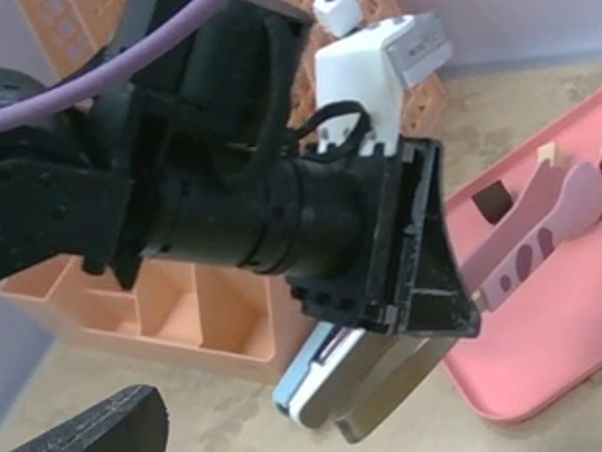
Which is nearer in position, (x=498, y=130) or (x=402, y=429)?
(x=402, y=429)

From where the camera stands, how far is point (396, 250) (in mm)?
407

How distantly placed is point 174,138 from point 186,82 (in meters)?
0.023

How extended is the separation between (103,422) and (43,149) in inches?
8.69

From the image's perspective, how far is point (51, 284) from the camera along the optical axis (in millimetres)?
836

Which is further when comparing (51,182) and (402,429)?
(402,429)

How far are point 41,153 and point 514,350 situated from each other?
0.353 meters

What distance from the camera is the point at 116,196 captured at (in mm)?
336

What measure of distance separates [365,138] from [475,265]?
0.127 metres

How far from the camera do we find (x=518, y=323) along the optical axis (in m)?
0.573

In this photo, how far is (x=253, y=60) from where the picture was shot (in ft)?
1.129

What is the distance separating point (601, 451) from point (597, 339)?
81 mm

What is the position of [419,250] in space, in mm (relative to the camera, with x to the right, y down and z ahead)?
(59, 12, 411)

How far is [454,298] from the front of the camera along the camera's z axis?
44.8cm

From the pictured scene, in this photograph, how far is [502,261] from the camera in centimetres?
48.3

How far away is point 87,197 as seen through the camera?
0.332 meters

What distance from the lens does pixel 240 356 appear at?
655mm

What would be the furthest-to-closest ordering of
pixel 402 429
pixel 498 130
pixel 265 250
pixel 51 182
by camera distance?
pixel 498 130, pixel 402 429, pixel 265 250, pixel 51 182

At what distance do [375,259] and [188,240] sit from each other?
89 millimetres

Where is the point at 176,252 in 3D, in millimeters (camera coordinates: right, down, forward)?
(-51, 12, 366)

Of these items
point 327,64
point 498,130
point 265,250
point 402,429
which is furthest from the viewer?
point 498,130

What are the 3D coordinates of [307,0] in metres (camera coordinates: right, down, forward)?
(0.008, -0.167, 0.657)
